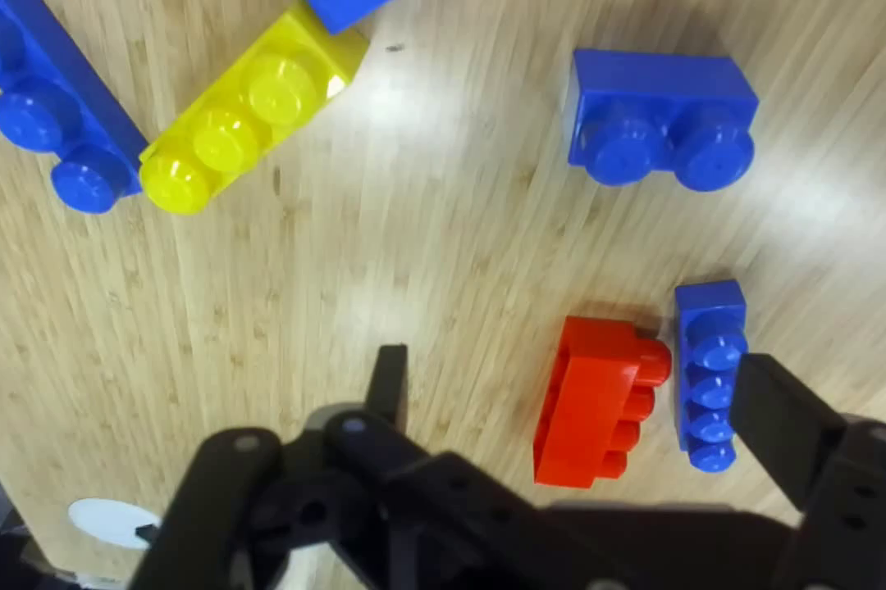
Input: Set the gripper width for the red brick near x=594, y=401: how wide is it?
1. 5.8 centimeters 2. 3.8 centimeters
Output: 1. 5.8 centimeters
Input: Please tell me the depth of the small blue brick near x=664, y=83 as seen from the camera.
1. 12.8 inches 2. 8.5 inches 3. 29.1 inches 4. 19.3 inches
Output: 2. 8.5 inches
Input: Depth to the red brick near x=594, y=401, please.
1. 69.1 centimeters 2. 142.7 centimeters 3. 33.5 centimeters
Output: 3. 33.5 centimeters
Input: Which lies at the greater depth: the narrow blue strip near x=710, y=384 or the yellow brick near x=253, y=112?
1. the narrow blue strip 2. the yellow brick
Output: 1. the narrow blue strip
